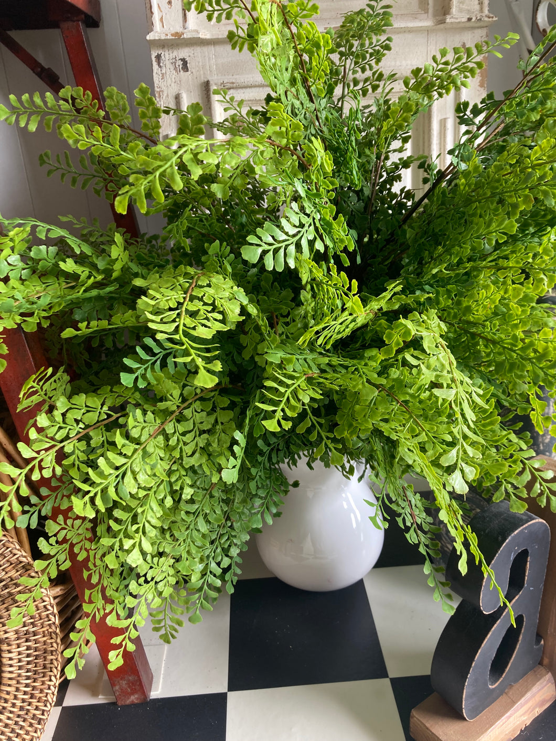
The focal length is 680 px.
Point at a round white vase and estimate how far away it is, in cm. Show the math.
Position in the image: (322, 531)
Endpoints: (305, 588), (339, 472)
Apparent size = √((339 - 305)² + (588 - 472)²) = 121 px
Actual size ≈ 14.3 cm
Depth = focal length × actual size / apparent size = 680 × 14.3 / 121 = 80.4 cm
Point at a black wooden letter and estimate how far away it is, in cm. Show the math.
Position in the image: (482, 617)
Endpoints: (464, 717), (520, 513)
Apparent size = √((520 - 464)² + (717 - 513)²) = 212 px
Actual size ≈ 21.0 cm
Depth = focal length × actual size / apparent size = 680 × 21.0 / 212 = 67.4 cm
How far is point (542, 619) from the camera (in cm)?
73.6
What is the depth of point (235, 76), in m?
0.953
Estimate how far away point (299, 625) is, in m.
0.837
